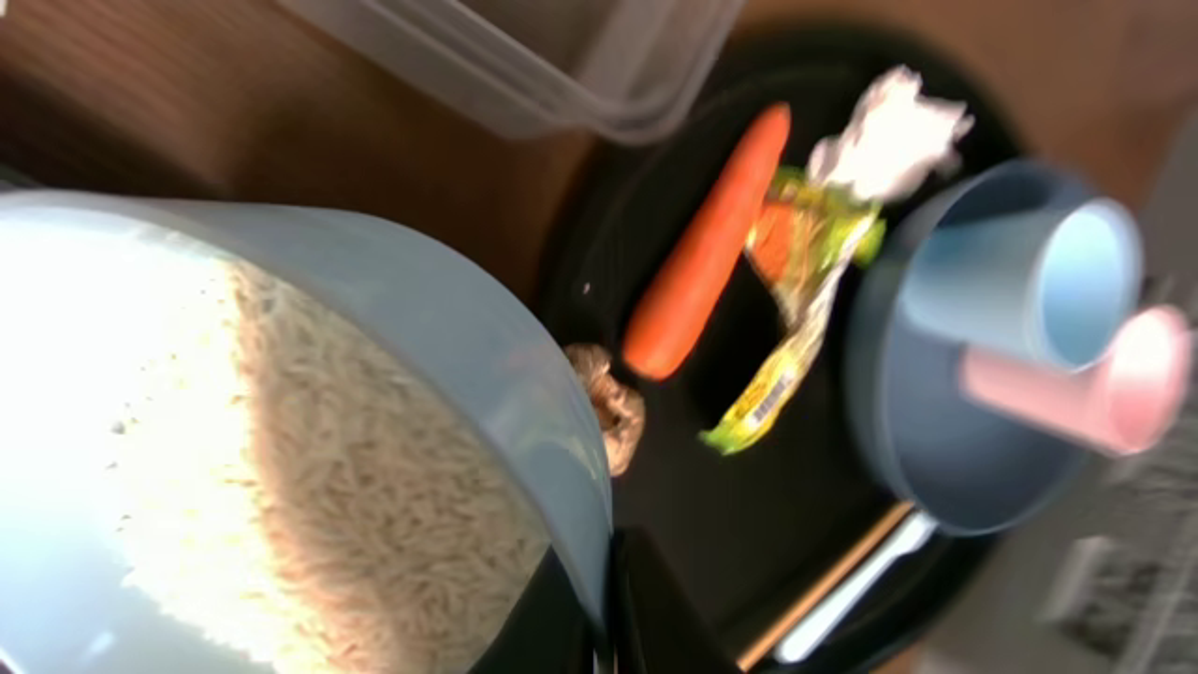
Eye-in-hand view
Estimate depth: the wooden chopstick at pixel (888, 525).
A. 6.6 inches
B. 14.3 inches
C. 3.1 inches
B
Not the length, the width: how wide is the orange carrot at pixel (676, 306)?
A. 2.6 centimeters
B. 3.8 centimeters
A
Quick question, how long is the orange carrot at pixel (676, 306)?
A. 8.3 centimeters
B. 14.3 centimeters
B
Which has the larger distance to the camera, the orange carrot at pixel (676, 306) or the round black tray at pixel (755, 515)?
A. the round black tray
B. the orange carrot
A
